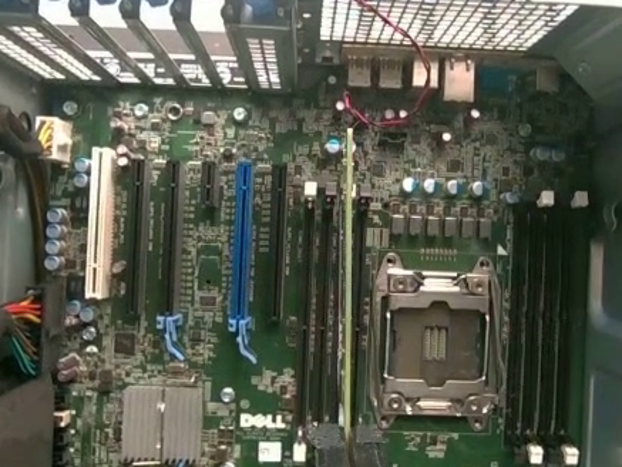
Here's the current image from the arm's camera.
Give me the range from the camera to pixel (x=266, y=393). Measure in inches.
=> ~13.1 inches.
In this picture, how far from the camera is the processor socket seen at (x=434, y=342) (inches)?
=> ~13.0 inches.
Less than 30 inches from the camera: is that where pixel (x=313, y=311) is? Reply YES or NO.
=> YES.
what depth is pixel (x=320, y=180) at
Measure in inches.
=> ~13.1 inches.
Under 9 inches from the camera, pixel (x=33, y=259)? Reply YES or NO.
=> NO.
